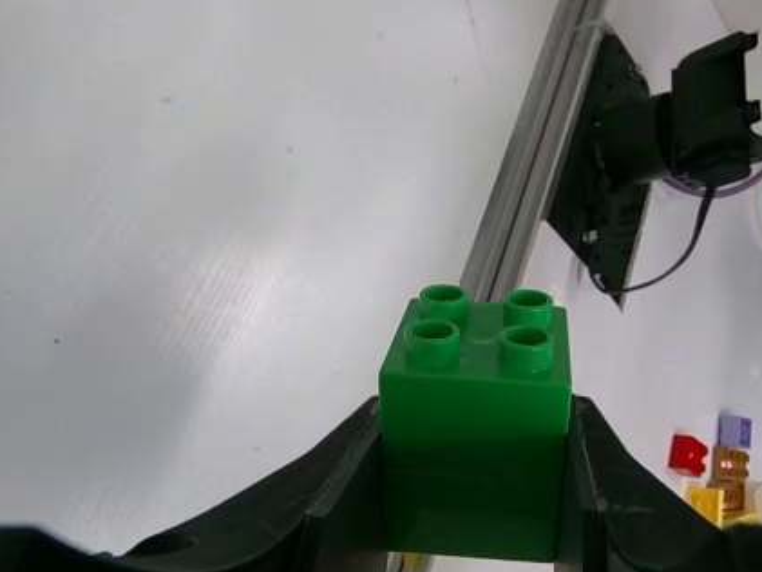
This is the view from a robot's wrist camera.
How far back from the lens is the green lego in centimetres? Leave out the unit.

11.5

Looking at the picture, what's the actual width of the green lego in centimetres? Leave out the unit.

3.1

I'm curious how long the green lego is. Give it in centimetres. Leave out the unit.

4.7

